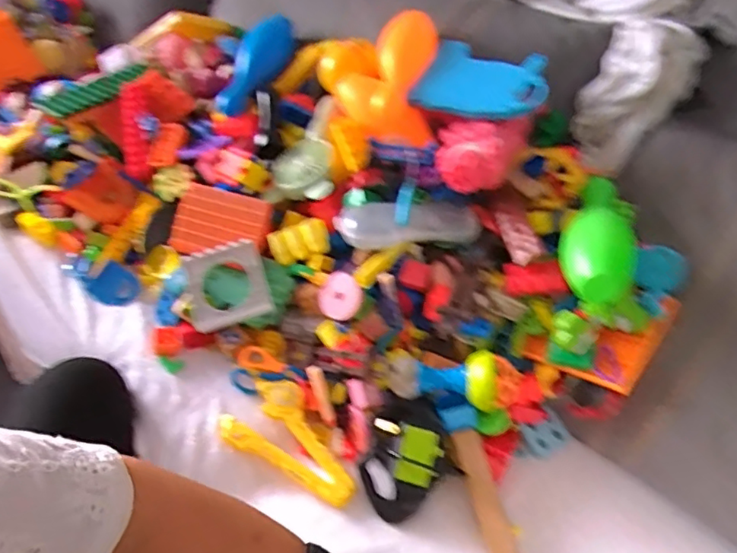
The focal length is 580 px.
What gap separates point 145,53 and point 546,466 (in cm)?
89.9

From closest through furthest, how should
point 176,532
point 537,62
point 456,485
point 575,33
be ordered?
point 176,532 → point 456,485 → point 537,62 → point 575,33

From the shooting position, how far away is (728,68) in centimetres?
70.5

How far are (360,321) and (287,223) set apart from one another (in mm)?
159

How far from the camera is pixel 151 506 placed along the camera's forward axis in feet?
0.944

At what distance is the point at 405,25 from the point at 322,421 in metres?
0.502

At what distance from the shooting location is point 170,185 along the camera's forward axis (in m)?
0.789

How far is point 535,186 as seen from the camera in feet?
2.366

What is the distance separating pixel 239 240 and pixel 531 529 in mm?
484

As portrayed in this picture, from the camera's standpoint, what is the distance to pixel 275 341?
728 millimetres

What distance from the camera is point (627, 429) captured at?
635 millimetres

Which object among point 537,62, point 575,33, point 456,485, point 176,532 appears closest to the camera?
point 176,532

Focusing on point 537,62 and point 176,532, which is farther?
point 537,62

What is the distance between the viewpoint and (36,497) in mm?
240

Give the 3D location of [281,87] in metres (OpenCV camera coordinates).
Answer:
(-0.129, -0.277, 0.853)

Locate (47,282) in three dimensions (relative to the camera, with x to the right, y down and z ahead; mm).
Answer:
(-447, 9, 785)

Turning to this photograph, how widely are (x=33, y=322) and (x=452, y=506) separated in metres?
0.579

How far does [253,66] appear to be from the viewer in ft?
2.913

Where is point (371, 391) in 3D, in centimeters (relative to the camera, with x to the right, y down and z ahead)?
(0.3, 13.3, 66.4)

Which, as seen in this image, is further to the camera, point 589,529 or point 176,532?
point 589,529

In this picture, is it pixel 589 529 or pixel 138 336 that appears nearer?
pixel 589 529

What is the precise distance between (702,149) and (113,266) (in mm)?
774

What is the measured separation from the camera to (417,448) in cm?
61.4
